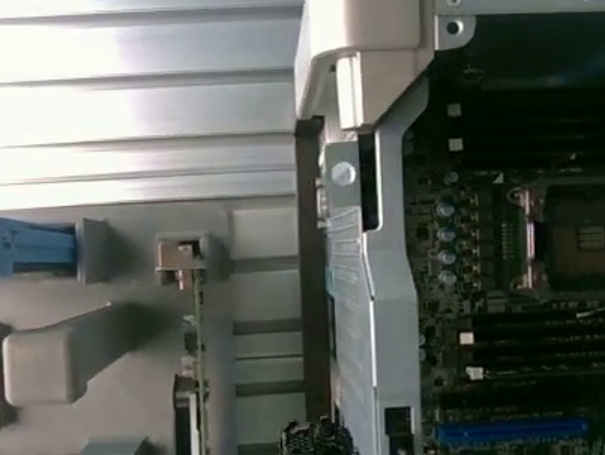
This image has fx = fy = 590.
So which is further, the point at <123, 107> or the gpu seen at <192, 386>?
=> point at <123, 107>
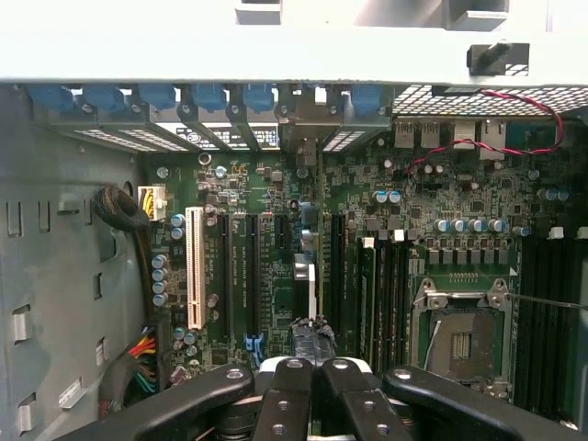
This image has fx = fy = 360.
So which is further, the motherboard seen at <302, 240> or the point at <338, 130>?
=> motherboard seen at <302, 240>
